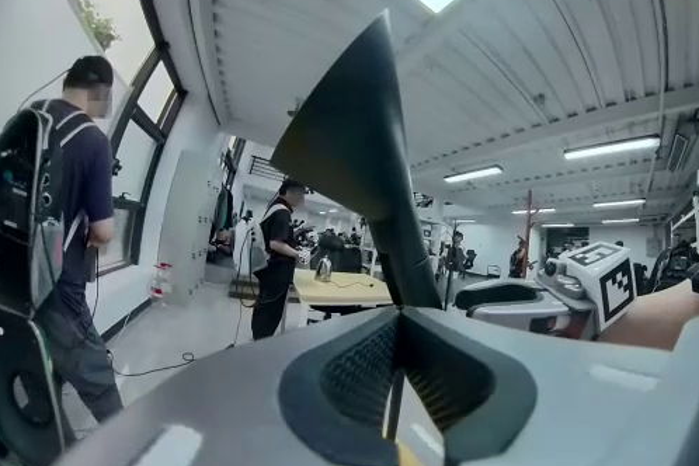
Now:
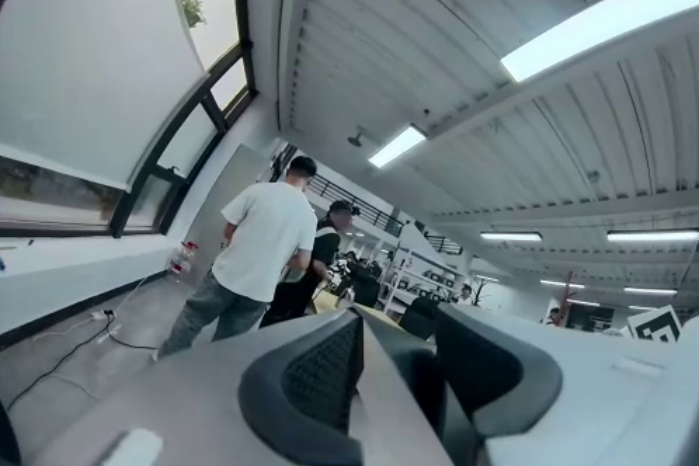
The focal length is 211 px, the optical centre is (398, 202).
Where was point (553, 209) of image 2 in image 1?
[508, 140]
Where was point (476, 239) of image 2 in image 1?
[442, 185]
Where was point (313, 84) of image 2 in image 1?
[240, 68]
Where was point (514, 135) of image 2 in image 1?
[451, 72]
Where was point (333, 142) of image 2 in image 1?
[274, 121]
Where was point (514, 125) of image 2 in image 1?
[448, 61]
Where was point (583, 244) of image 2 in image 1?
[544, 169]
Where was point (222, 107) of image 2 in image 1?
[154, 117]
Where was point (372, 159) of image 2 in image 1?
hidden
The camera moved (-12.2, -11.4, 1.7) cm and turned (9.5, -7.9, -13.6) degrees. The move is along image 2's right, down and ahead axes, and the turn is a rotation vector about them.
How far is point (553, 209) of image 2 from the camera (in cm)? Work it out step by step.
In image 1: (508, 140)
Lens distortion: too large to triangulate
Depth ≈ 263.2 cm
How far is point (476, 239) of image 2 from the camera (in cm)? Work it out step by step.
In image 1: (442, 185)
Lens distortion: small
With the camera's turn undone = (442, 185) rotated by (-9.5, 7.9, 13.6) degrees = (472, 235)
Shift in x = 472 - 476 = -4 px, too small to triangulate
Depth ≈ 431.9 cm
